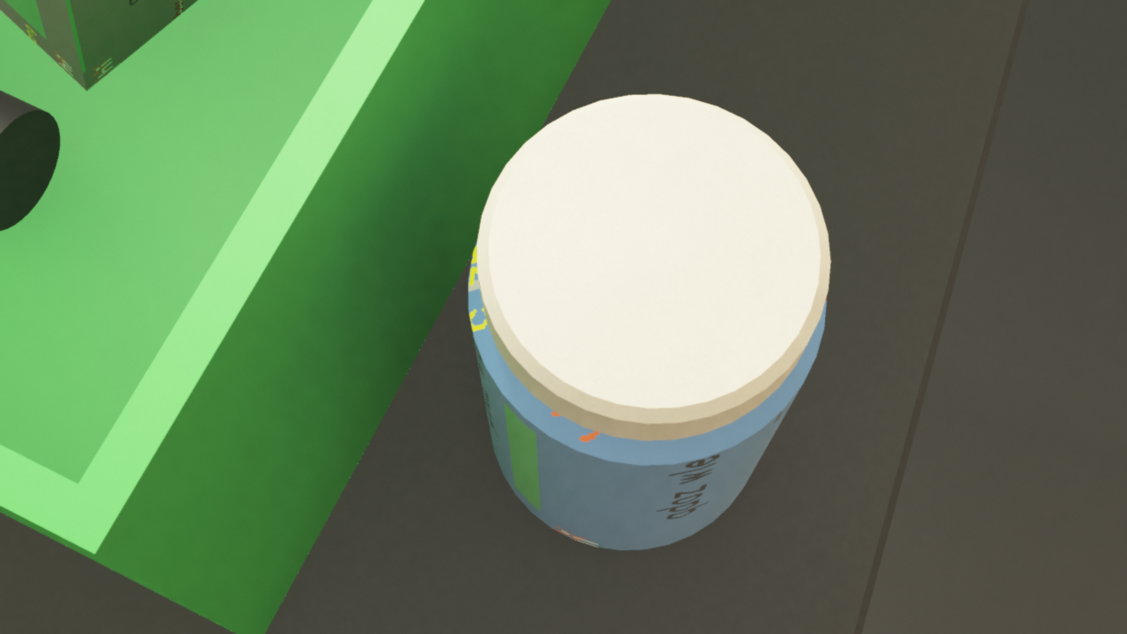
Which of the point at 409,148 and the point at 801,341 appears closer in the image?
the point at 801,341

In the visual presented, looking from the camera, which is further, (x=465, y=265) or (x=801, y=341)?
(x=465, y=265)

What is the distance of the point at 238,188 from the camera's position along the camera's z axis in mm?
354

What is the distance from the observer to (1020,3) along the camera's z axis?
1.232 feet

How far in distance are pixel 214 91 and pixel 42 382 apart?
84 mm

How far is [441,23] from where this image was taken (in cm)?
25.2

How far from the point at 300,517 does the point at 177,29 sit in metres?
0.139

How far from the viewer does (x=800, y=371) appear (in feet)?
0.812

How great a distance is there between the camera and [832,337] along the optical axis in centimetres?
34.5

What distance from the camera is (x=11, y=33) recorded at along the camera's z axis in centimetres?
36.8

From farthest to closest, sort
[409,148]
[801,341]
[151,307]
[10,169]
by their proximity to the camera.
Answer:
[151,307], [10,169], [409,148], [801,341]

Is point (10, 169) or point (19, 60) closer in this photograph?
point (10, 169)

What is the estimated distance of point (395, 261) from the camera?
0.290 m

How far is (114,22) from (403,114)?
83 mm

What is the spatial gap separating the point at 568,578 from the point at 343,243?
11.0 cm

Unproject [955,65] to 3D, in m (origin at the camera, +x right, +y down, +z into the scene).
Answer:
(0.101, -0.065, 0.370)

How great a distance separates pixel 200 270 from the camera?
347 mm

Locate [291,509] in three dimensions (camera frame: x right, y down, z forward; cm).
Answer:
(-5.6, 4.0, 29.8)

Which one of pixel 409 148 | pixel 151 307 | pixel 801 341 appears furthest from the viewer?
pixel 151 307

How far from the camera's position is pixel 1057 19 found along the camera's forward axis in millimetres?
1174

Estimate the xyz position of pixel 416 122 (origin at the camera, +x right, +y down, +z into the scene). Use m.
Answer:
(-0.027, -0.036, 0.263)

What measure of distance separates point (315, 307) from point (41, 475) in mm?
60

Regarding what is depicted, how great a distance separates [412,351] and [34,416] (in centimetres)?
8.9
